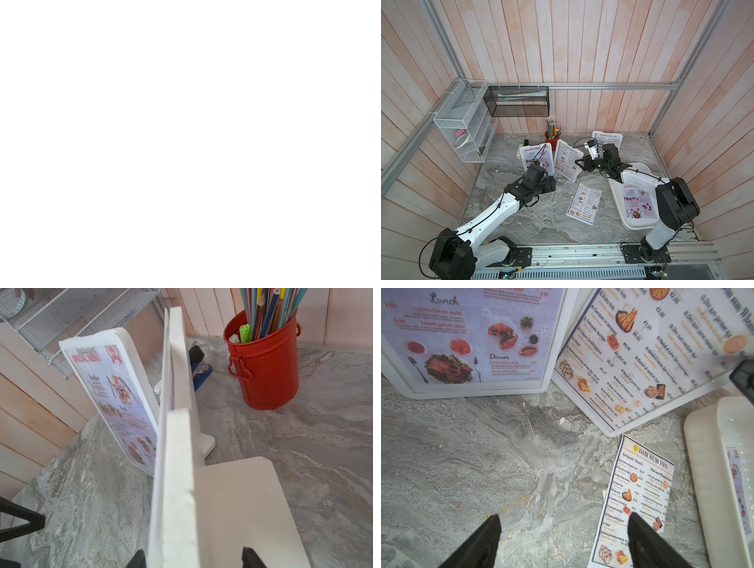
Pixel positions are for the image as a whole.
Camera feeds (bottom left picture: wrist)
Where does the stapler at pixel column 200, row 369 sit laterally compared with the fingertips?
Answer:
7 mm to the right
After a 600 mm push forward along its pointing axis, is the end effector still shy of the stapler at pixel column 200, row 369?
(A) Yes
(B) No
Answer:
B
